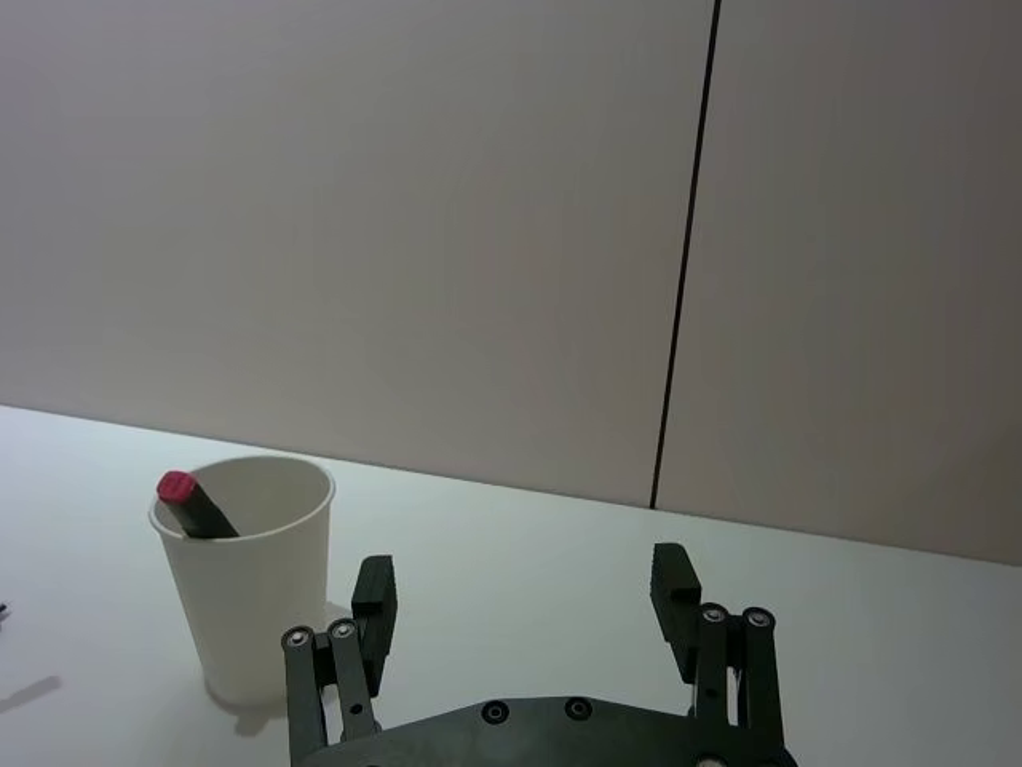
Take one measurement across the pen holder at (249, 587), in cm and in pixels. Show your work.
Real span ≈ 7.1 cm
Opposite edges: (182, 603), (325, 554)
Span in pixels = √((325 − 182)² + (603 − 554)²) = 151 px
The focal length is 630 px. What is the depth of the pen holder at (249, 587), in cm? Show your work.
Distance = focal length × real span / span in pixels = 630 × 7.1 / 151 = 29.6 cm
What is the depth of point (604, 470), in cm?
53.5
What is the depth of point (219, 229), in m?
0.545
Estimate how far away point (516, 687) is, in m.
0.353
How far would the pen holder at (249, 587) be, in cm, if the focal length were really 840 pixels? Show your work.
Distance = focal length × real span / span in pixels = 840 × 7.1 / 151 = 39.5 cm
